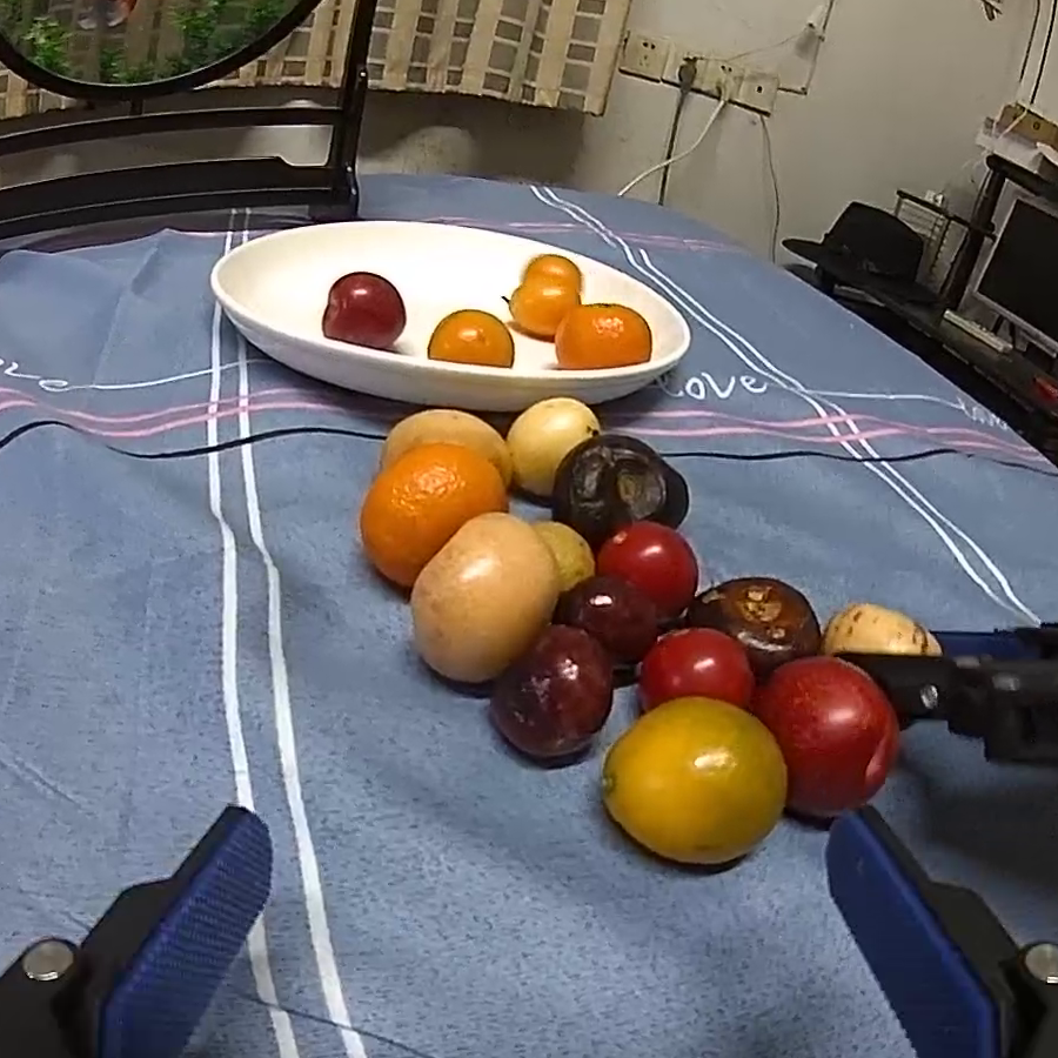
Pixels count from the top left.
Do you know how wide the yellow fruit located at [700, 777] is?
A: 0.024 meters B: 0.038 meters
B: 0.038 meters

I'm trying to tell which is farther from the camera, the black stand located at [178, 188] or the white plate.
A: the black stand B: the white plate
A: the black stand

